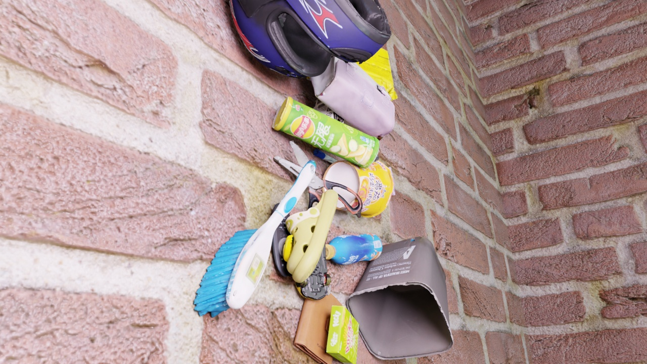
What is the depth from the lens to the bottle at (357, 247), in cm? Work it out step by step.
Edges: (326, 250), (382, 248)
True size across the line of sight ≈ 12.4 cm
Apparent size = sqrt((382 - 326)^2 + (250 - 248)^2) = 56 px
Focal length ≈ 460 px
Depth = focal length * true size / apparent size = 460 * 12.4 / 56 = 101.9 cm
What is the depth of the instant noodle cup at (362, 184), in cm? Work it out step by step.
Edges: (324, 186), (394, 186)
True size across the line of sight ≈ 15.7 cm
Apparent size = 394 - 324 = 70 px
Depth = focal length * true size / apparent size = 460 * 15.7 / 70 = 103.2 cm
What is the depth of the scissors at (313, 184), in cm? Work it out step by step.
Edges: (273, 158), (360, 216)
True size across the line of sight ≈ 21.4 cm
Apparent size = sqrt((360 - 273)^2 + (216 - 158)^2) = 105 px
Depth = focal length * true size / apparent size = 460 * 21.4 / 105 = 93.8 cm
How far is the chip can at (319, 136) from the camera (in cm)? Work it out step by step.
Edges: (277, 110), (376, 158)
True size across the line of sight ≈ 22.4 cm
Apparent size = sqrt((376 - 277)^2 + (158 - 110)^2) = 110 px
Depth = focal length * true size / apparent size = 460 * 22.4 / 110 = 93.7 cm
